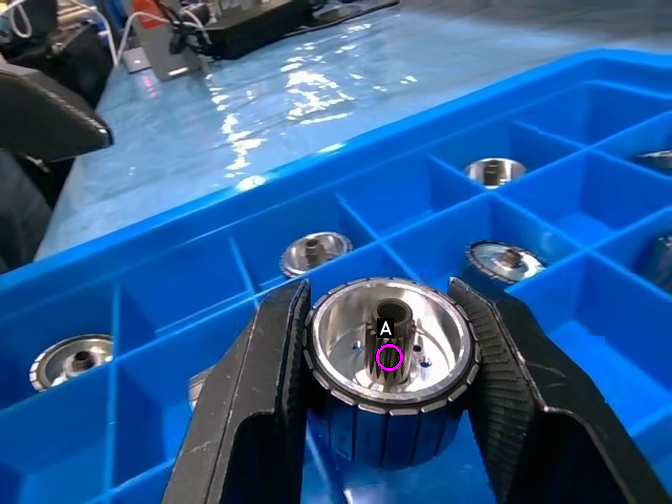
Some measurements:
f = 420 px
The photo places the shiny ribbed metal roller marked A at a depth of 7.4 centimetres.
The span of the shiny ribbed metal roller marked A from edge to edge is 3.0 centimetres.
